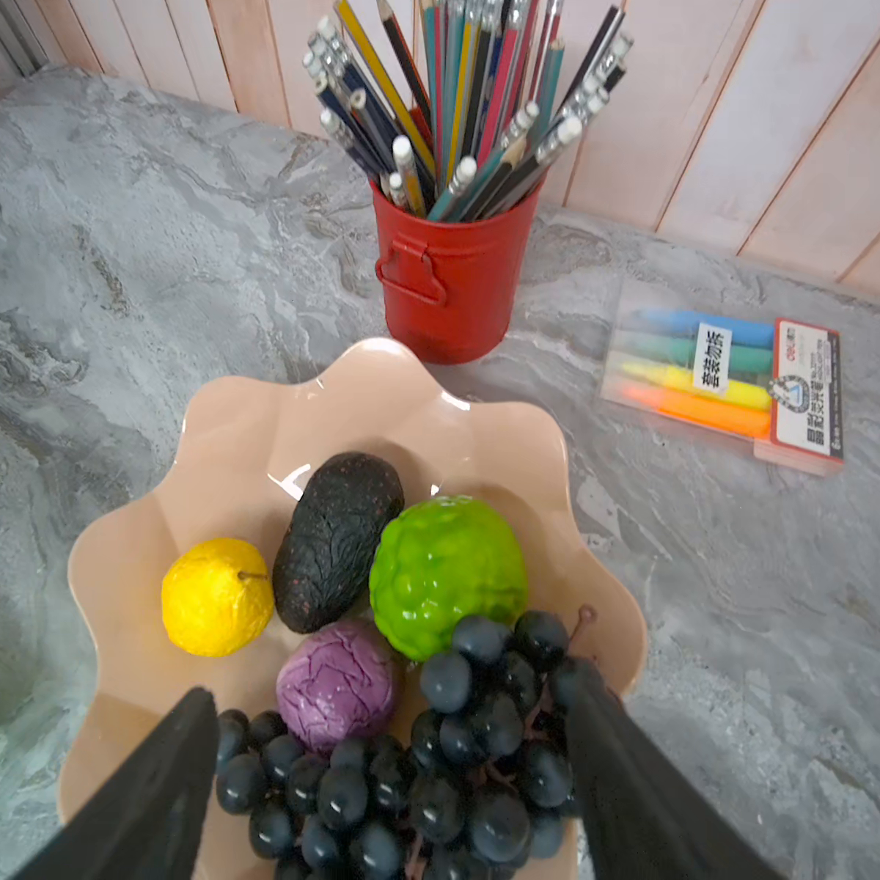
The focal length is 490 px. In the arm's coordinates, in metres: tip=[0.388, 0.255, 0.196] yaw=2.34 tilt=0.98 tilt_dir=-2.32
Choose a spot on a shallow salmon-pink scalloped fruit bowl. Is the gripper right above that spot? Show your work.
Shallow salmon-pink scalloped fruit bowl: pixel (252, 411)
Spot straight below the gripper: (410, 720)
Offset right in the picture ≈ -0.083 m
Offset up in the picture ≈ 0.143 m
Picture right, in the arm's axes = (cos(yaw), sin(yaw)) = (cos(2.34), sin(2.34)) = (-0.696, 0.718)
Picture up, in the arm's axes = (-sin(yaw), cos(yaw)) = (-0.718, -0.696)
Move = offset right × picture right + offset up × picture up = -0.083 × (-0.696, 0.718) + 0.143 × (-0.718, -0.696) = (-0.045, -0.159) m
Goal = tip + move = (0.388, 0.255) + (-0.045, -0.159) = (0.343, 0.096) m
Distance to move = √((-0.045)² + (-0.159)²) = 0.165 m
Lined up (within 0.02 m)? 0.165 ≥ 0.02, so no
